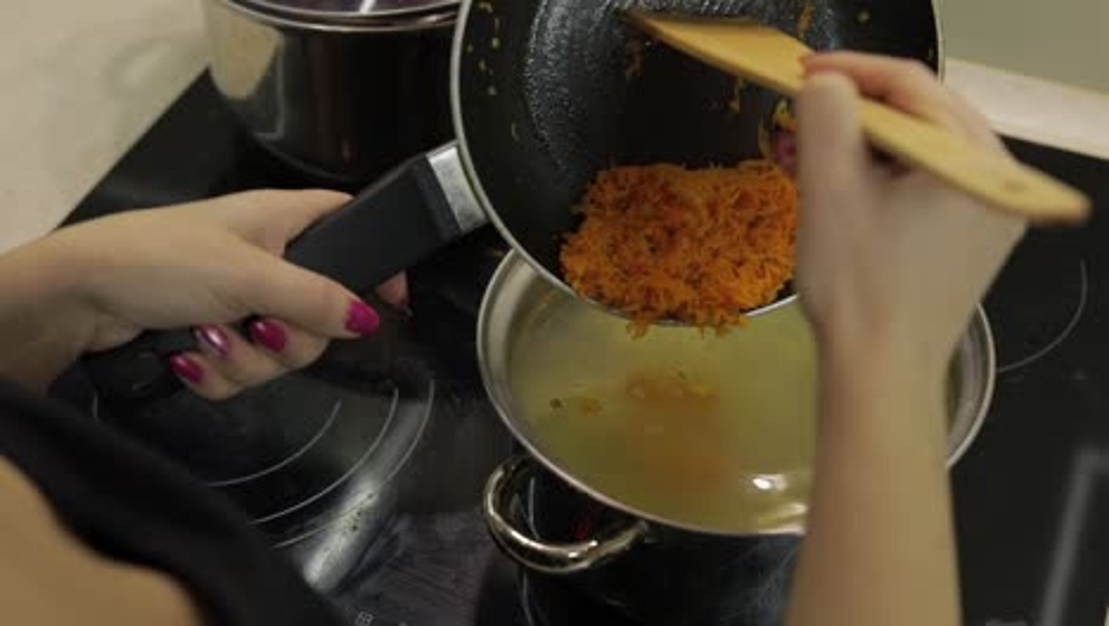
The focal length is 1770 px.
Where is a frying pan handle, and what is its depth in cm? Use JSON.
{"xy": [330, 252], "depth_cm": 81.4}
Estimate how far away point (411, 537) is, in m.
0.861
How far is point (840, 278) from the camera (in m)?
0.607
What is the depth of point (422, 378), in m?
0.922
